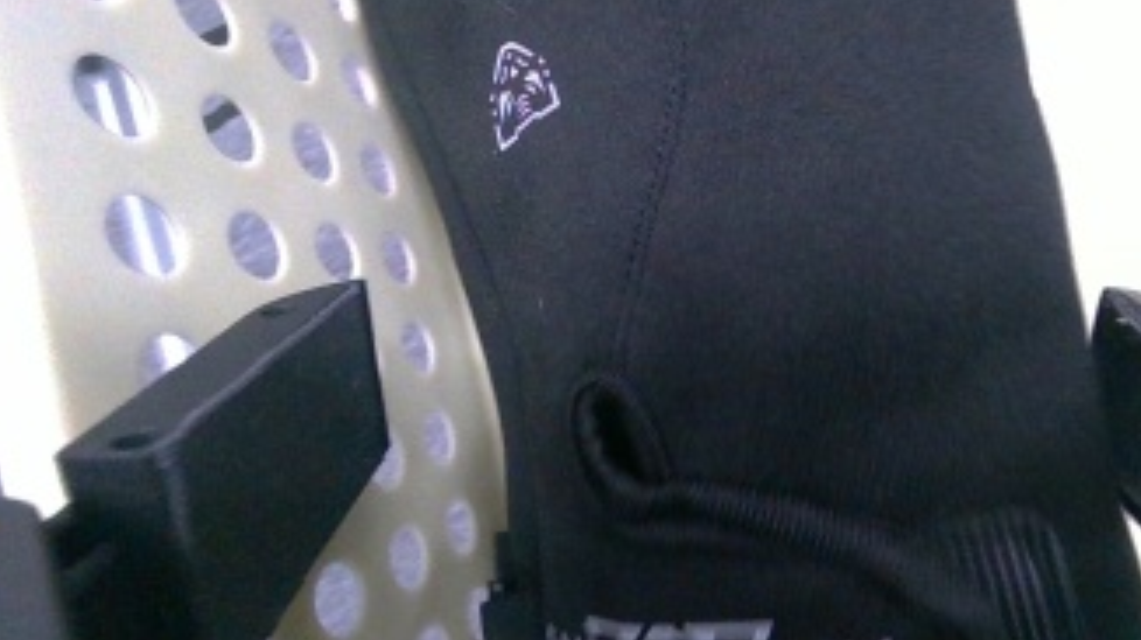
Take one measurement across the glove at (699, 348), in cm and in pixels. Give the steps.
Physical size ≈ 7.5 cm
Edge pixels: (499, 389), (1068, 273)
Apparent size = √((1068 - 499)² + (389 - 273)²) = 581 px
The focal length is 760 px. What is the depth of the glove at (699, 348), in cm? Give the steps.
Distance = focal length · physical size / apparent size = 760 · 7.5 / 581 = 9.8 cm
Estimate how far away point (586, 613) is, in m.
0.096
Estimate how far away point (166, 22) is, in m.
0.090
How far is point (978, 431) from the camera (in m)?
0.086
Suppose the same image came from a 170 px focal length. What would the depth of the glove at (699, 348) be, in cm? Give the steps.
Distance = focal length · physical size / apparent size = 170 · 7.5 / 581 = 2.2 cm
